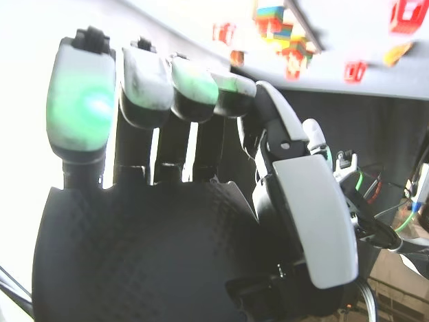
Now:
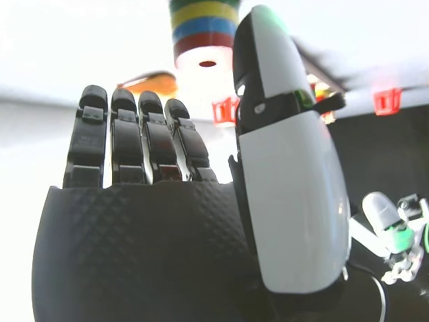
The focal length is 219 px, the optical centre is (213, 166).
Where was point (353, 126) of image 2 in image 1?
[330, 103]
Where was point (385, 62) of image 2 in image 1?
[348, 21]
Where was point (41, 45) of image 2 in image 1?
out of view
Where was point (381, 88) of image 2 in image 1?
[351, 59]
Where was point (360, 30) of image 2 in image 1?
out of view
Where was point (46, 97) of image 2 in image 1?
out of view
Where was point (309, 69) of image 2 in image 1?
[289, 3]
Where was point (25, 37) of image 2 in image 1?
out of view
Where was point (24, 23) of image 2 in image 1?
out of view
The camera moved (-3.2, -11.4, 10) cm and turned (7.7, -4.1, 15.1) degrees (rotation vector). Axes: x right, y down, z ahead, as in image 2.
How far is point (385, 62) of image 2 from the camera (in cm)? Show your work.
In image 1: (348, 21)
Lens distortion: too large to triangulate
Estimated depth ~ 26.1 cm
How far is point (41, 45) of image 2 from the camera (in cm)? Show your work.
In image 1: out of view, so can't triangulate
Estimated depth ~ 15.8 cm
